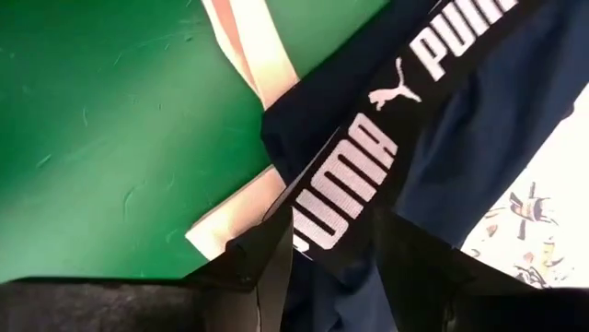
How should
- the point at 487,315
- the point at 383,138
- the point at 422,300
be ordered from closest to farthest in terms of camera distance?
the point at 487,315 < the point at 422,300 < the point at 383,138

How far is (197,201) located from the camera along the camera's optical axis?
17.2 cm

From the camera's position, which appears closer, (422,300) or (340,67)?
(422,300)

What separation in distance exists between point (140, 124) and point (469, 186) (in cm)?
18.6

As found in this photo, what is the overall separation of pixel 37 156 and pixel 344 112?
16.1cm

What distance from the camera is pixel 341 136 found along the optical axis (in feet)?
0.46

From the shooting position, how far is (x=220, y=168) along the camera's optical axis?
0.558 feet

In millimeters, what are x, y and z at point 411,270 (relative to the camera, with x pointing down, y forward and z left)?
(24, 72, -28)

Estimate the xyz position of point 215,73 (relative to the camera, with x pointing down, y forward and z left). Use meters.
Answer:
(-0.051, 0.157, 0.043)

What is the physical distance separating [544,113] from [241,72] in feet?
0.56

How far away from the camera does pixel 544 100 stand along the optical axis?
0.17 metres

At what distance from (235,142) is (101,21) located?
8.5cm

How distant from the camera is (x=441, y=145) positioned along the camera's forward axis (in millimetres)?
169

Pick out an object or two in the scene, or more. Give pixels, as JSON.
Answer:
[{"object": "white PUMA waistband", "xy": [354, 171]}]

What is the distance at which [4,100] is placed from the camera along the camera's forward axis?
5.59 inches

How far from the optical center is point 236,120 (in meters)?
0.17

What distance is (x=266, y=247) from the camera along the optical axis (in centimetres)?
7.3

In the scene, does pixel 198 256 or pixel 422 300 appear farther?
pixel 198 256
